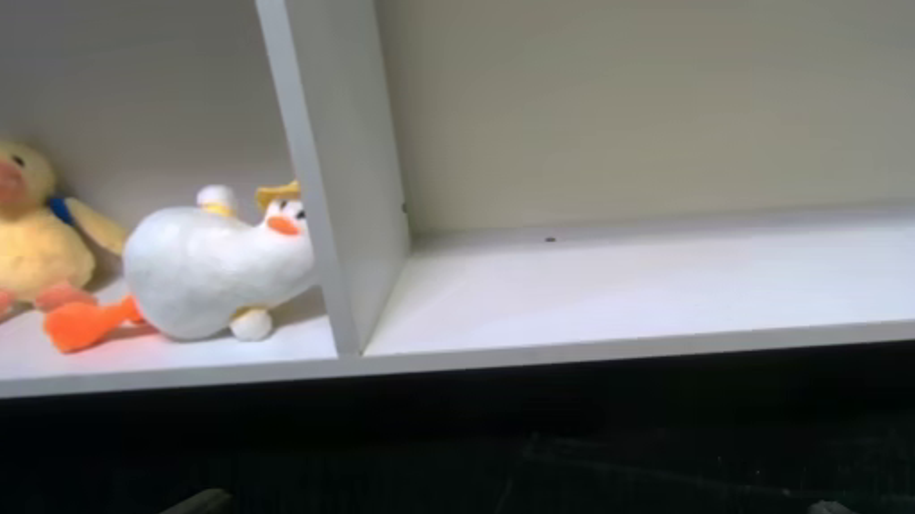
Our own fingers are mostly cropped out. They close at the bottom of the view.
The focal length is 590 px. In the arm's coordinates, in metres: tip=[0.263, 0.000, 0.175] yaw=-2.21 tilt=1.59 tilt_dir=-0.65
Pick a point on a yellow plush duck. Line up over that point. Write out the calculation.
Yellow plush duck: at (18, 233)
Going straight down, the gripper lands: below the picture
Offset right in the picture ≈ -0.334 m
Offset up in the picture ≈ 0.285 m
Picture right, in the arm's axes = (cos(yaw), sin(yaw)) = (cos(-2.21), sin(-2.21)) = (-0.597, -0.803)
Picture up, in the arm's axes = (-sin(yaw), cos(yaw)) = (0.803, -0.597)
Move = offset right × picture right + offset up × picture up = -0.334 × (-0.597, -0.803) + 0.285 × (0.803, -0.597) = (0.428, 0.098) m
Goal = tip + move = (0.263, 0.000) + (0.428, 0.098) = (0.691, 0.098) m
Length of the move = √(0.428² + 0.098²) = 0.439 m
Lined up to begin with (within 0.02 m)? 0.439 ≥ 0.02, so no
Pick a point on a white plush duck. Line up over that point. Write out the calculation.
White plush duck: at (213, 269)
Going straight down, the gripper lands: below the picture
Offset right in the picture ≈ -0.171 m
Offset up in the picture ≈ 0.215 m
Picture right, in the arm's axes = (cos(yaw), sin(yaw)) = (cos(-2.21), sin(-2.21)) = (-0.597, -0.803)
Picture up, in the arm's axes = (-sin(yaw), cos(yaw)) = (0.803, -0.597)
Move = offset right × picture right + offset up × picture up = -0.171 × (-0.597, -0.803) + 0.215 × (0.803, -0.597) = (0.275, 0.009) m
Goal = tip + move = (0.263, 0.000) + (0.275, 0.009) = (0.538, 0.009) m
Length of the move = √(0.275² + 0.009²) = 0.275 m
Lined up to begin with (within 0.02 m)? 0.275 ≥ 0.02, so no
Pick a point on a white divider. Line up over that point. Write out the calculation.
White divider: at (321, 31)
Going straight down, the gripper lands: below the picture
Offset right in the picture ≈ -0.094 m
Offset up in the picture ≈ 0.244 m
Picture right, in the arm's axes = (cos(yaw), sin(yaw)) = (cos(-2.21), sin(-2.21)) = (-0.597, -0.803)
Picture up, in the arm's axes = (-sin(yaw), cos(yaw)) = (0.803, -0.597)
Move = offset right × picture right + offset up × picture up = -0.094 × (-0.597, -0.803) + 0.244 × (0.803, -0.597) = (0.252, -0.070) m
Goal = tip + move = (0.263, 0.000) + (0.252, -0.070) = (0.515, -0.070) m
Length of the move = √(0.252² + (-0.070)²) = 0.262 m
Lined up to begin with (within 0.02 m)? 0.262 ≥ 0.02, so no
